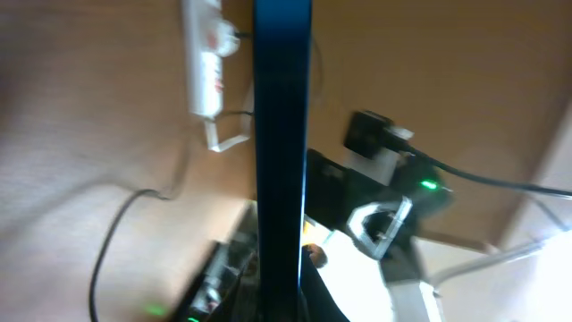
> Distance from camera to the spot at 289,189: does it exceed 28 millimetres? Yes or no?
Yes.
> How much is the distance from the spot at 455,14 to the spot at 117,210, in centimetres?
81.4
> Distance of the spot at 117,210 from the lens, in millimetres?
339
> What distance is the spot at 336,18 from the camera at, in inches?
29.6
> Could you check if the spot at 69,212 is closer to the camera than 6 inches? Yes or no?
No.
